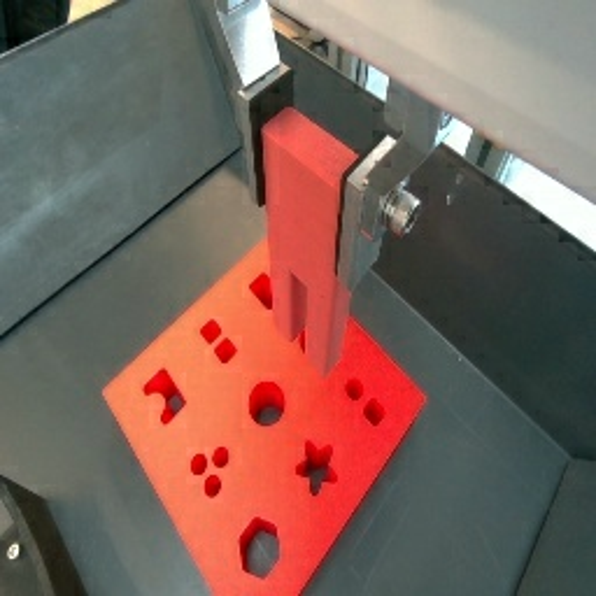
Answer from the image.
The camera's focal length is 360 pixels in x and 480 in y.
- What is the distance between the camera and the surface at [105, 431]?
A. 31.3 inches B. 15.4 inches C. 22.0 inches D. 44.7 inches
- B
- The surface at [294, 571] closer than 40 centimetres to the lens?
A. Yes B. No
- A
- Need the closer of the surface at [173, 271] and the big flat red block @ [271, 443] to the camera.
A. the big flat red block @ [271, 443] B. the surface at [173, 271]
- A
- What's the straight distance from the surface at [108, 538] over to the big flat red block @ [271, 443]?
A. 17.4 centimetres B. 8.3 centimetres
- A
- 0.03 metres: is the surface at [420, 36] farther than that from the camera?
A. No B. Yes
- B
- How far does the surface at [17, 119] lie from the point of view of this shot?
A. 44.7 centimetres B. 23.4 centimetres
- A
